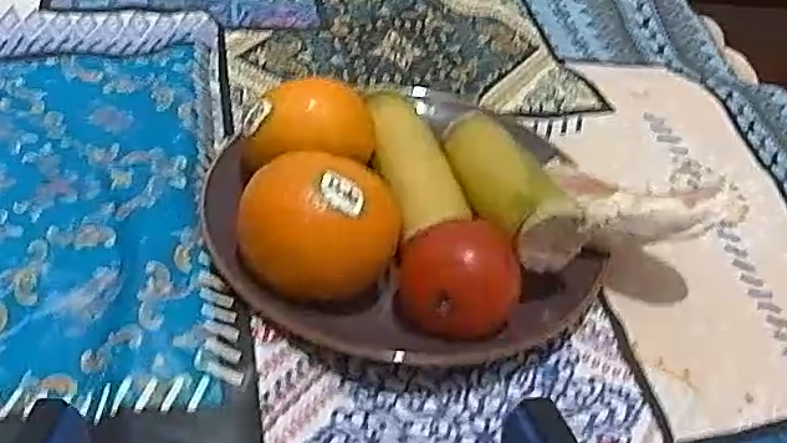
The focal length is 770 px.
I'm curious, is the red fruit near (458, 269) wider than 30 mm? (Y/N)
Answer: Y.
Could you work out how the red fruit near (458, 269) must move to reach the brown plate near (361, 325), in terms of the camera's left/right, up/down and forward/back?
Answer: 36 mm to the left / 24 mm down / 23 mm forward.
